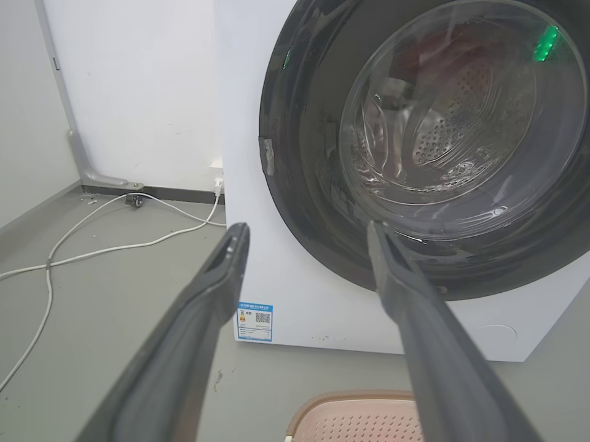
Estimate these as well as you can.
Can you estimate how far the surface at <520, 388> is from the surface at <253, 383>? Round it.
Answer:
22 in
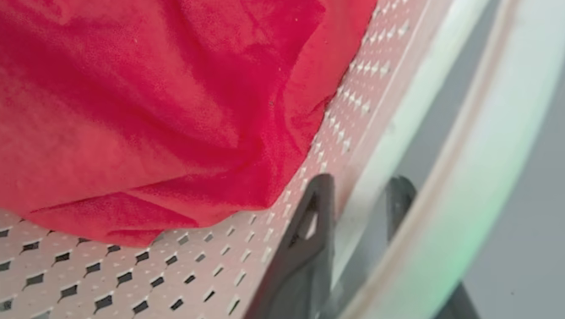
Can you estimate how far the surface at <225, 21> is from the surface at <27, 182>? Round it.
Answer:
4 in
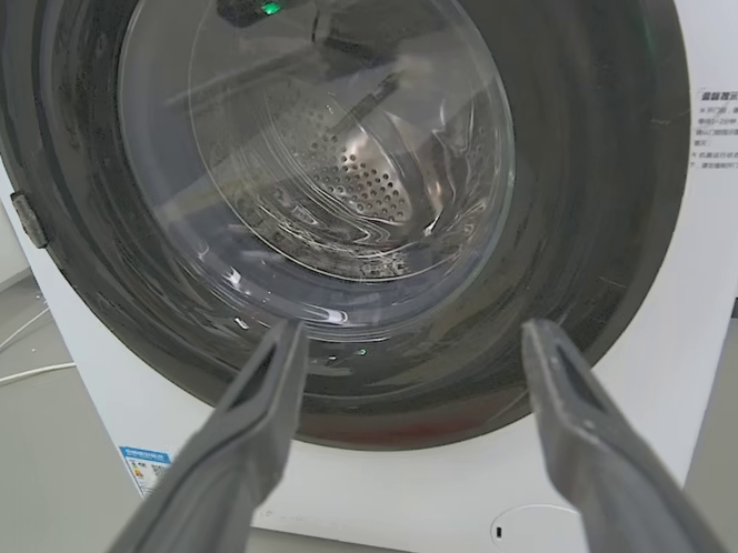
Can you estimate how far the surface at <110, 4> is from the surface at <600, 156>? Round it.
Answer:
14 in
